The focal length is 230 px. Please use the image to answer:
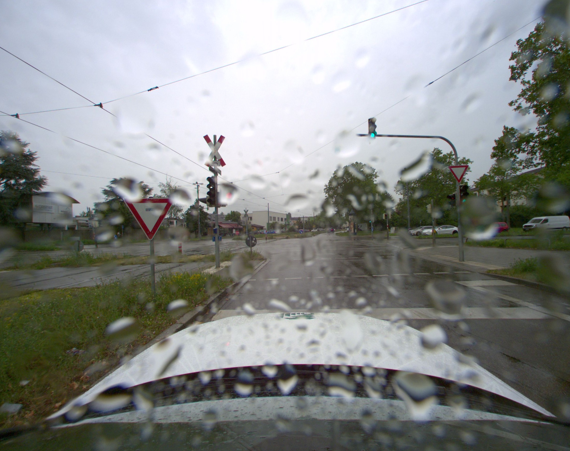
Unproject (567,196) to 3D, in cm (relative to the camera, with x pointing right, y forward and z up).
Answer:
(5469, 4173, 562)

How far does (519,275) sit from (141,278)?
10.6 meters

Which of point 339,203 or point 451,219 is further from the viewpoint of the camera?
point 451,219

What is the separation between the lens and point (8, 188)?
37.0 m

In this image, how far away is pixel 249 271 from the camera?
8132 millimetres

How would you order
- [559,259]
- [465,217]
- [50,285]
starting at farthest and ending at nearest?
[465,217], [559,259], [50,285]

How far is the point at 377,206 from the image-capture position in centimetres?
4837

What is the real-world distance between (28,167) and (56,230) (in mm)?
10885

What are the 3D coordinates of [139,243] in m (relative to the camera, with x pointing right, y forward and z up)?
(-21.72, 34.56, -2.58)

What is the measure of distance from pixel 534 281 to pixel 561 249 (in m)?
7.63

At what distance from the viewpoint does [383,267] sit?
8322mm

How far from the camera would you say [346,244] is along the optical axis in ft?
62.3

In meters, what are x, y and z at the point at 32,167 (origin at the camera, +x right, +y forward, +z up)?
(-43.32, 40.46, 9.89)

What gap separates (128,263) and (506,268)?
48.9 feet

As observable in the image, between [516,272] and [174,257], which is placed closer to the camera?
[516,272]

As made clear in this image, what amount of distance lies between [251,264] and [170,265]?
3.73 metres

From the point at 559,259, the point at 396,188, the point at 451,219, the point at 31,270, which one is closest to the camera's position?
the point at 559,259

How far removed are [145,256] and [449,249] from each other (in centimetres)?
1798

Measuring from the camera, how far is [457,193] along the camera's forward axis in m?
36.8

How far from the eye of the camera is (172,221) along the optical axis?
4244 centimetres

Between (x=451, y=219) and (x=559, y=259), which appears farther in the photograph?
(x=451, y=219)

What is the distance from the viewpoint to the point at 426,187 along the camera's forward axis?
44621mm

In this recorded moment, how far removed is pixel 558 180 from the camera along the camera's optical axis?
3619 centimetres
